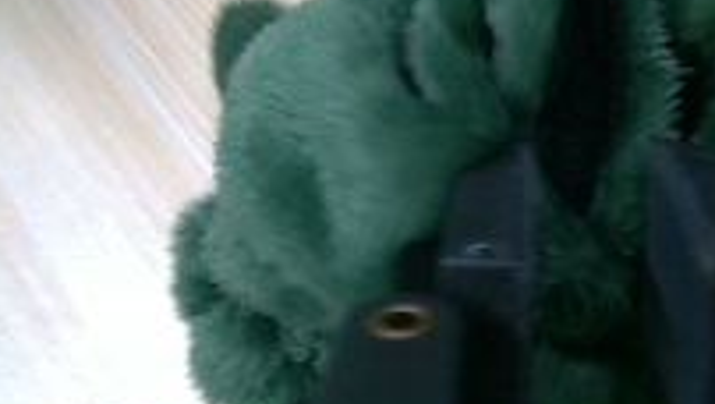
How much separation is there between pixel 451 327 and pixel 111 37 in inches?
5.50

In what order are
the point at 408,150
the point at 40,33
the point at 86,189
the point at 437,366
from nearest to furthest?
1. the point at 437,366
2. the point at 408,150
3. the point at 86,189
4. the point at 40,33

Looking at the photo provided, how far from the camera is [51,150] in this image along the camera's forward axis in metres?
0.174

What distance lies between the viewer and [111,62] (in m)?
0.179

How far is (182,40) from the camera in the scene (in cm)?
17.5

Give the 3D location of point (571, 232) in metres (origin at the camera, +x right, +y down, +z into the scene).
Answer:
(0.025, 0.004, 0.086)

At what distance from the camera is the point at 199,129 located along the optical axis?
165mm

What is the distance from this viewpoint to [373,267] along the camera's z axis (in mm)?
82

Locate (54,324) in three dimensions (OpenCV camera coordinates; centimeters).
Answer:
(-5.4, 2.2, 15.8)

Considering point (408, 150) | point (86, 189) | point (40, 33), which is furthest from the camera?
point (40, 33)

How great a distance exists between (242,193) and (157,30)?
0.334ft

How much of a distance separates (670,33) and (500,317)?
43mm

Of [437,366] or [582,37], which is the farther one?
[582,37]

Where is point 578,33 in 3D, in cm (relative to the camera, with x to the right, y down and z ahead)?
(2.6, -2.0, 8.6)

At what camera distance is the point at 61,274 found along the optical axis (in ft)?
0.531

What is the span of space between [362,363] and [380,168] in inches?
1.01

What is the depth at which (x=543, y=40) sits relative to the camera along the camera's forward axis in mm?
82

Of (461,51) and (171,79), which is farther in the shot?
(171,79)

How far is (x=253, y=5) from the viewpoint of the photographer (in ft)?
0.554

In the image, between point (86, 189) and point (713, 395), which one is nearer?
point (713, 395)

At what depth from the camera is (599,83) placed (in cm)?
8.6

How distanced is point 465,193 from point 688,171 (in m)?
0.025
